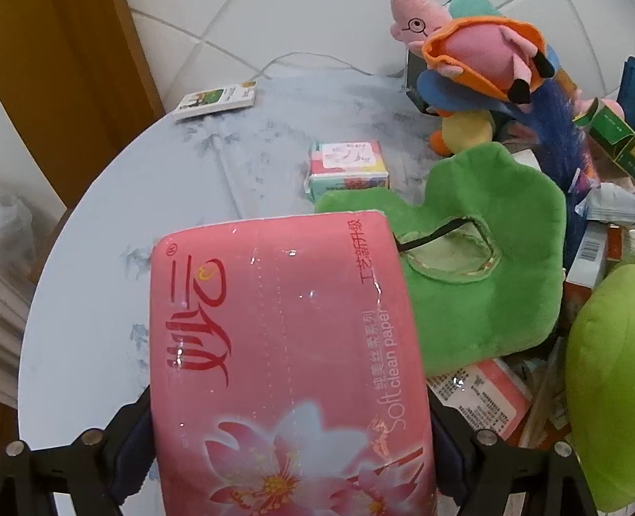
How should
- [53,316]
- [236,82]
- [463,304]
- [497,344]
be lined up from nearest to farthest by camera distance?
[497,344], [463,304], [53,316], [236,82]

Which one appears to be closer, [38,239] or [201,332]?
[201,332]

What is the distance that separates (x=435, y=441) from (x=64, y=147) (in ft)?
3.025

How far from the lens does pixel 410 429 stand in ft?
0.236

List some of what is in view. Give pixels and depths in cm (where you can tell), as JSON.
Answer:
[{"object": "round pale-blue table", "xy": [101, 304], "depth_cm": 26.4}, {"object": "green plush cushion", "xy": [485, 264], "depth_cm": 19.0}, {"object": "small tissue pack", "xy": [346, 166], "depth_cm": 30.3}, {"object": "pink tissue pack", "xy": [284, 352], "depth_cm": 7.9}, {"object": "pig plush", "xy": [474, 48]}]

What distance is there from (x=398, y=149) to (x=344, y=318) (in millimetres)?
380

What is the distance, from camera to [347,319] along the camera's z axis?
3.31 inches

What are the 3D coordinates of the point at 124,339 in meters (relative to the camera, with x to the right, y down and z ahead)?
(-0.183, 0.074, 0.237)

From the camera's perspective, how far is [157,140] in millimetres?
480

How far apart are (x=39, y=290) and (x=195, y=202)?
25.8cm

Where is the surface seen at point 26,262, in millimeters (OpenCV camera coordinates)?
(-1142, -27, 783)

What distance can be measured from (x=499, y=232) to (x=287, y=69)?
64.8 cm

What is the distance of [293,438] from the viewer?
70mm

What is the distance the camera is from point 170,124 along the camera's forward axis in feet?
1.704

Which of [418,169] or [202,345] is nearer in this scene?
[202,345]

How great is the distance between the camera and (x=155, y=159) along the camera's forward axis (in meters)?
0.437

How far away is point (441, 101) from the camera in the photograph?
297 millimetres

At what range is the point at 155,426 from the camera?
0.070m
